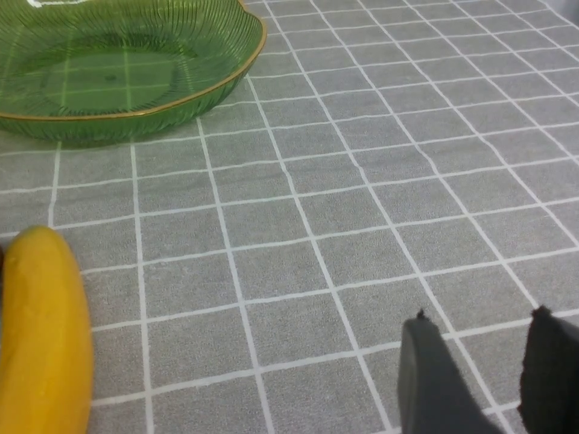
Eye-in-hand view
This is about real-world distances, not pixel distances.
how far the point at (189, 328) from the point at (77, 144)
18.1 centimeters
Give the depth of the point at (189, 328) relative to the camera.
26.4 centimeters
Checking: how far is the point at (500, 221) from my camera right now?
33.1 centimeters
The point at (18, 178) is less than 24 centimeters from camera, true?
no
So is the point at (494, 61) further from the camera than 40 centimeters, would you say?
yes
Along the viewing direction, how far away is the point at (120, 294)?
27.8 centimeters
